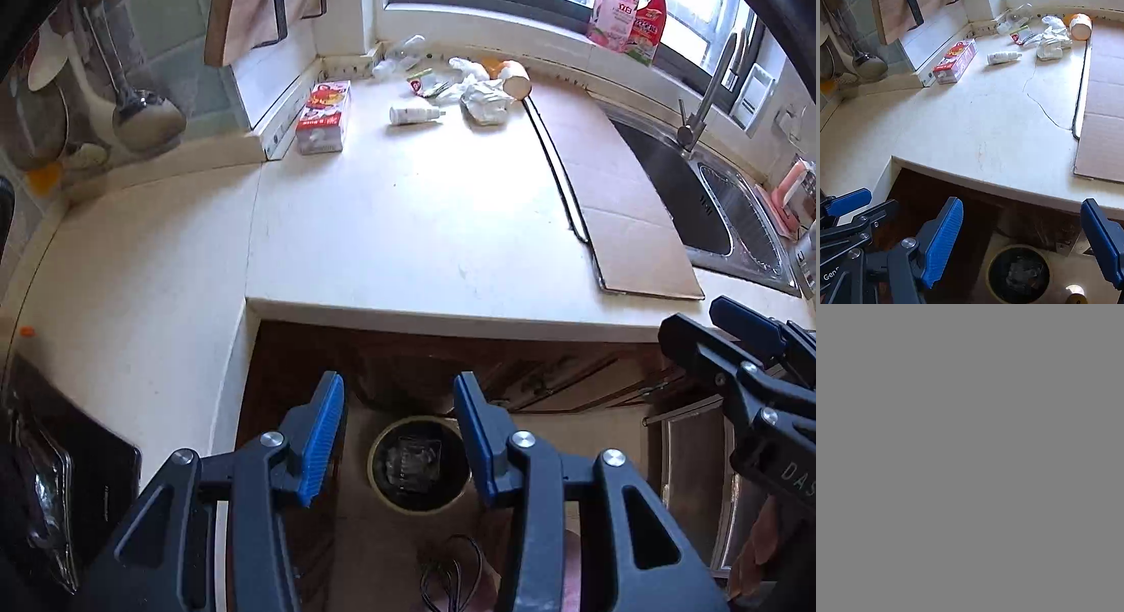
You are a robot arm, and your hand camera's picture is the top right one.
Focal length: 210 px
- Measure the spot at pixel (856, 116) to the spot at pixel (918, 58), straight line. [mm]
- 287 mm.
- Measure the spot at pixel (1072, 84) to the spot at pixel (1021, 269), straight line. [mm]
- 768 mm.
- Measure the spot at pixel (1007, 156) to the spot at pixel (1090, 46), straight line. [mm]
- 334 mm.
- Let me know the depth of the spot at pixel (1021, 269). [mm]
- 769 mm.
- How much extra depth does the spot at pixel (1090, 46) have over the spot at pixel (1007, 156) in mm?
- 72 mm.
